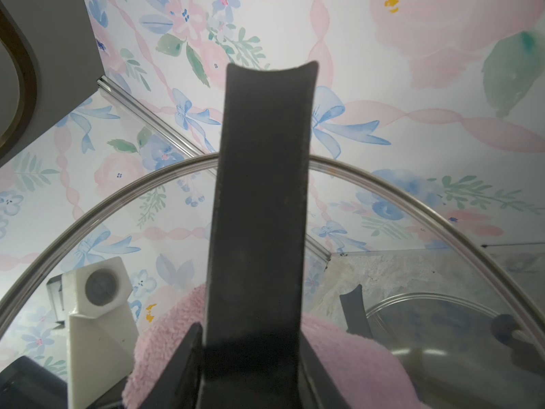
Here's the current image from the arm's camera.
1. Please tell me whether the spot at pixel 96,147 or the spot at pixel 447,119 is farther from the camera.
the spot at pixel 96,147
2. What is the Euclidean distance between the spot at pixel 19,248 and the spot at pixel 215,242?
78.5 cm
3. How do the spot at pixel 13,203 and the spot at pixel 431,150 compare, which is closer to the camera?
the spot at pixel 431,150
